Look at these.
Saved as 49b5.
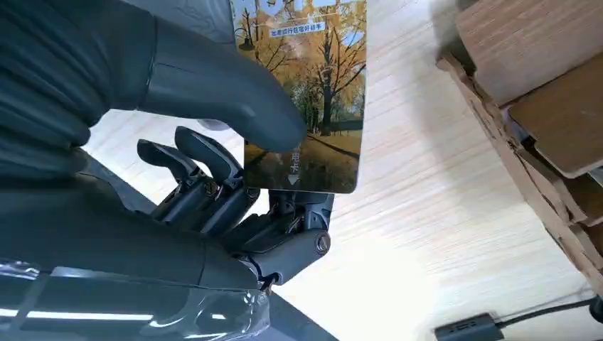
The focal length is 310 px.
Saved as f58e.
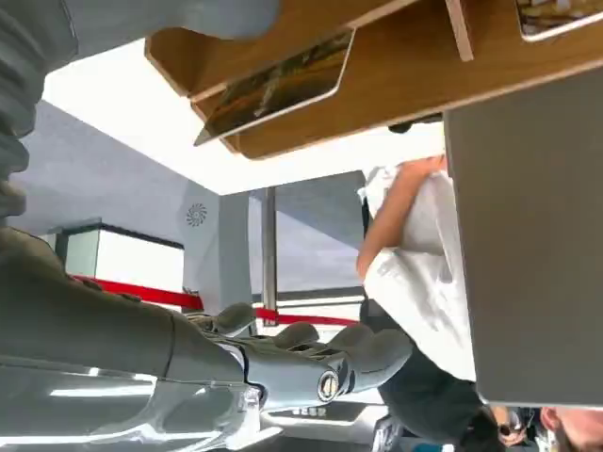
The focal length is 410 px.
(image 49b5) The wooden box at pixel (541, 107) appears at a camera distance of 141 millimetres.
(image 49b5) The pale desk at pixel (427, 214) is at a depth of 254 millimetres.
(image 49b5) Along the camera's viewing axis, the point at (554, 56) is 142 millimetres out.
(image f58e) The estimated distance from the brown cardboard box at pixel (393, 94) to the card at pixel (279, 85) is 42 millimetres.
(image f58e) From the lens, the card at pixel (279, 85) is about 131 millimetres away.
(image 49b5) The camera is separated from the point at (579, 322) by 385 millimetres.
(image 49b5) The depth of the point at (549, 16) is 136 millimetres.
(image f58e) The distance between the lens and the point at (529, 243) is 222 millimetres.
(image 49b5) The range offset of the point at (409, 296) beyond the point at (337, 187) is 216 millimetres.
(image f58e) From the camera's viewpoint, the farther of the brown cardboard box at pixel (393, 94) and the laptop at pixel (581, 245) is the laptop.
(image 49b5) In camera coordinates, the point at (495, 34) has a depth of 143 millimetres.
